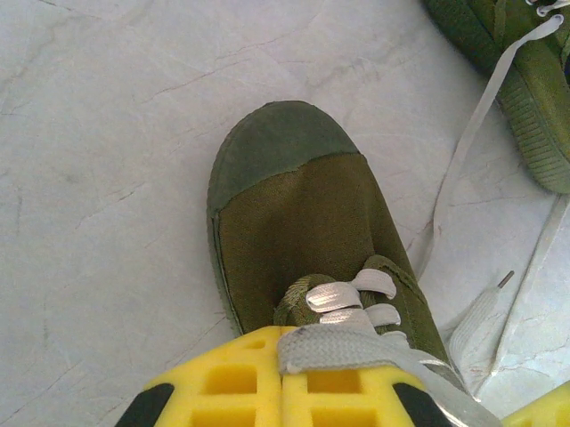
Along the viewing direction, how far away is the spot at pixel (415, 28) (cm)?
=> 28.1 cm
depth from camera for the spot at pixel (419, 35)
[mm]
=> 281 mm
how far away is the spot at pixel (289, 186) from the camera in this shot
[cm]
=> 16.7 cm
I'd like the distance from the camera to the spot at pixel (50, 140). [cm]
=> 17.2 cm
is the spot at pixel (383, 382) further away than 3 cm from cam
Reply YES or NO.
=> YES
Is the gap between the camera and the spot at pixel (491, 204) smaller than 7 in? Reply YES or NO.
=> NO
